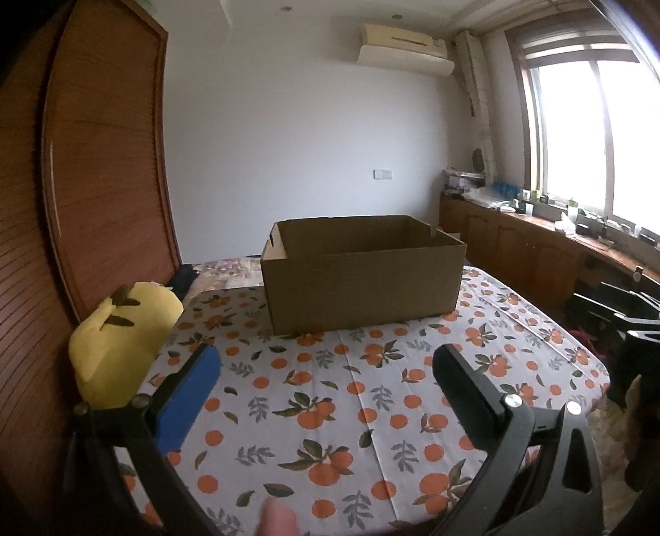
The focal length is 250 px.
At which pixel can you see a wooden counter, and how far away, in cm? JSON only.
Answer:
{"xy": [536, 247], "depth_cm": 114.9}

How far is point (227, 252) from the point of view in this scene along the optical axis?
215.8 cm

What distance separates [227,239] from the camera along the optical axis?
211.0cm

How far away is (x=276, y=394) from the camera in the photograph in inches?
10.53

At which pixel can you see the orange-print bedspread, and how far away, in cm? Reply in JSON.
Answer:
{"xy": [330, 396], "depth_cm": 26.5}

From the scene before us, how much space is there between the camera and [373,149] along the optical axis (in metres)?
1.977

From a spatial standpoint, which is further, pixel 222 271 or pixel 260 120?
pixel 260 120

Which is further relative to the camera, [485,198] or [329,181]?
[329,181]

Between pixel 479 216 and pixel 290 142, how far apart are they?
162.7cm

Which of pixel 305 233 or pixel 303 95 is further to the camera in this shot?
pixel 303 95

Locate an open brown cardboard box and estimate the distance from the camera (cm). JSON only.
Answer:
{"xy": [363, 284], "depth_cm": 35.2}

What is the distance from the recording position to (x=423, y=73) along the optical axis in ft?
5.527

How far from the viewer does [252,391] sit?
0.271m

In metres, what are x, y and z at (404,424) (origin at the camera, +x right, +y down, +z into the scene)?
(0.079, 0.155, 0.219)

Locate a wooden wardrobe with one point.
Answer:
(95, 185)

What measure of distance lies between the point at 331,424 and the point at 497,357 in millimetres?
245

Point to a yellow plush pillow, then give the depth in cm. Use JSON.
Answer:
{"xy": [120, 334], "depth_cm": 43.3}

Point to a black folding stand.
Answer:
(614, 305)

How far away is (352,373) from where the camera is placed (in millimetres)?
296

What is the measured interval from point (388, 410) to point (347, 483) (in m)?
0.097

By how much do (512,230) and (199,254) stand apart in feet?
8.303

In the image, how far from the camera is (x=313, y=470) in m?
0.177

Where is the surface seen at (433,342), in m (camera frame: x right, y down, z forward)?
(0.154, 0.101, 0.337)
